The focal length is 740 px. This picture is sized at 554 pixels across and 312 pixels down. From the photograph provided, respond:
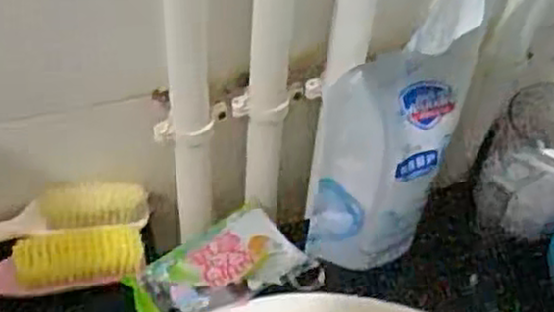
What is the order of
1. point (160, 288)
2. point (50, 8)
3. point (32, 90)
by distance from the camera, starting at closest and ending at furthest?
point (50, 8) < point (32, 90) < point (160, 288)

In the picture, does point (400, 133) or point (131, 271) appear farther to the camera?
point (131, 271)

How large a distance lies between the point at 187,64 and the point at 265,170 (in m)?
0.114

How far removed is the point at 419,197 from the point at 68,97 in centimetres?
24.4

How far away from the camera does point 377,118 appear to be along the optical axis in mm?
434

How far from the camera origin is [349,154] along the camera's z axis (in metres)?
0.459

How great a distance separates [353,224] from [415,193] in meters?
0.046

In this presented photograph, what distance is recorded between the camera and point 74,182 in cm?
52.8

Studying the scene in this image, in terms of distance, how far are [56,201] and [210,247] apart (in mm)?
118

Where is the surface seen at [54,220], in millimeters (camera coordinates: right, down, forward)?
(-163, 47, 535)

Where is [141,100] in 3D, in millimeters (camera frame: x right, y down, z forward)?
(-92, -38, 499)

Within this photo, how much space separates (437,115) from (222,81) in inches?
5.57

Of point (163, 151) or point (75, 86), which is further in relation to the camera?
point (163, 151)

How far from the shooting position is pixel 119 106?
19.57 inches

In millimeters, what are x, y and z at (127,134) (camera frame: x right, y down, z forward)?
(-105, -15, 516)

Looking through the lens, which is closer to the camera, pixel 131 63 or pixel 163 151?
pixel 131 63

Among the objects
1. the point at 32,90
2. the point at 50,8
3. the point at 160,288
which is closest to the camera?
the point at 50,8

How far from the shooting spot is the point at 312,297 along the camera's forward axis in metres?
0.519

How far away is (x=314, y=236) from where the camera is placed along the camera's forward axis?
54.1 cm

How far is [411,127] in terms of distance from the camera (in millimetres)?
469

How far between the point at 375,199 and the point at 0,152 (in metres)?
0.255

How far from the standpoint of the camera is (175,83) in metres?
0.493

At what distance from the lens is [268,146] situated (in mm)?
537
